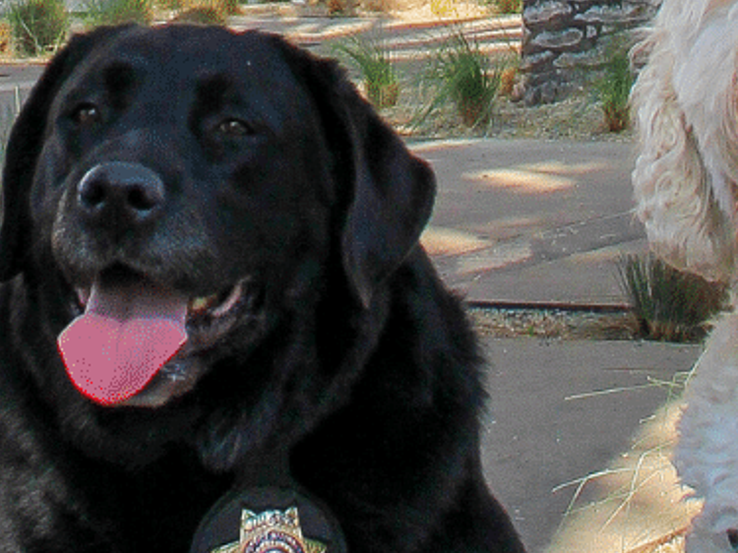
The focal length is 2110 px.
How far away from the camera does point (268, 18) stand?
15570 millimetres

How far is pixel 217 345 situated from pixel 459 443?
423 mm

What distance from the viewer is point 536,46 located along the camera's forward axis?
10179 millimetres

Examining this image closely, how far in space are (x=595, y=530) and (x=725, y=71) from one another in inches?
89.6

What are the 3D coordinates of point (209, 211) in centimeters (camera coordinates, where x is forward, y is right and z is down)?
(295, -22, -9)

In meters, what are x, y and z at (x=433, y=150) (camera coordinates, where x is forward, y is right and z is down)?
(9.33, 0.28, -0.55)

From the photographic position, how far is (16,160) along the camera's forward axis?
333cm

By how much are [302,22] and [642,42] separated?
40.9 ft

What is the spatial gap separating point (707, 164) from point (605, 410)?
9.29 ft

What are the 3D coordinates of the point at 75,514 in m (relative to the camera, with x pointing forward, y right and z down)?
(3.02, -0.42, 0.34)

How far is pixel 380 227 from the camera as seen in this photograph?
3133 millimetres

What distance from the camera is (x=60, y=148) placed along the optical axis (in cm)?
316

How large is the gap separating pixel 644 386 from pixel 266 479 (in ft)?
8.71

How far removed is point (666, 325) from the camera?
20.3ft

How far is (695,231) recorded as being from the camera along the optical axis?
265cm

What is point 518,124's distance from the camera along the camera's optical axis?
9.96 metres

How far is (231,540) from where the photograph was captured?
2950 millimetres
